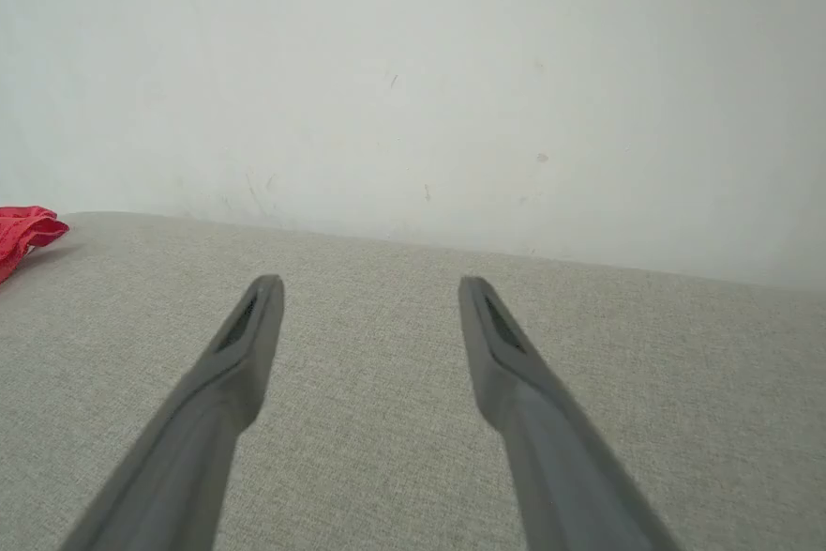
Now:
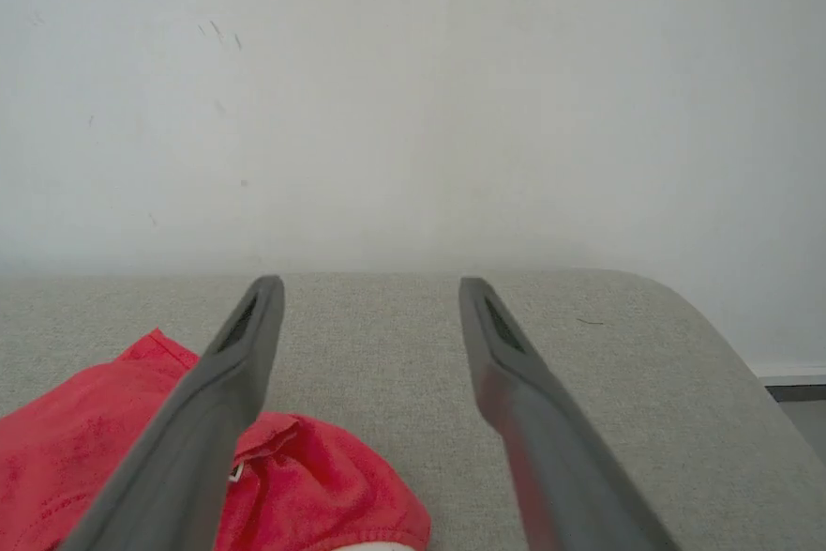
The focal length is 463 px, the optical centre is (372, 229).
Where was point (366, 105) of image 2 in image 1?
[743, 62]
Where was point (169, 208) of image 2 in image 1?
[451, 180]
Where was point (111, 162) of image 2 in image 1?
[404, 125]
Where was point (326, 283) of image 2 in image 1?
[667, 283]
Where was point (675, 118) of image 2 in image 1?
out of view
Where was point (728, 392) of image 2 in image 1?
out of view
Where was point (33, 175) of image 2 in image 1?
[325, 134]
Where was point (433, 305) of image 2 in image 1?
out of view
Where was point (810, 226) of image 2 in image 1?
out of view
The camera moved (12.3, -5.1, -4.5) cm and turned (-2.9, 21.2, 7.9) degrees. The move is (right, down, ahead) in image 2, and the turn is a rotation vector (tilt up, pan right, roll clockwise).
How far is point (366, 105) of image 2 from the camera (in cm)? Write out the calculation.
Match in image 1: (743, 62)
Lens distortion: too large to triangulate
Estimated depth ~ 44.1 cm
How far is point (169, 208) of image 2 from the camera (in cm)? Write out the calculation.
Match in image 1: (451, 180)
Lens distortion: small
Corrected for the turn = (451, 180) rotated by (2.9, -21.2, -7.9) degrees = (269, 157)
Parallax in x = 269 - 169 = 100 px
Pixels from centre = 269 - 372 = -103 px
Depth = (focal length * move right - pixels from centre * move ahead) / parallax = (463 * 12.3 - (-103) * (-4.5)) / 100 = (5694.9 - 463.5) / 100 = 5231.4 / 100 = 52.3 cm
